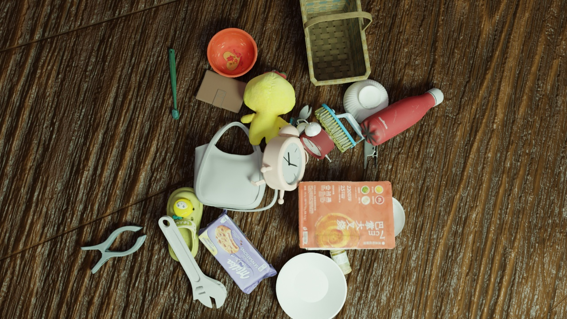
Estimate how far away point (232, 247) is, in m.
0.993
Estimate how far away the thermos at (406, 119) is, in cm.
102.6
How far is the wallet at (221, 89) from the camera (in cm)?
107.6
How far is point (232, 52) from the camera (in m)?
1.044
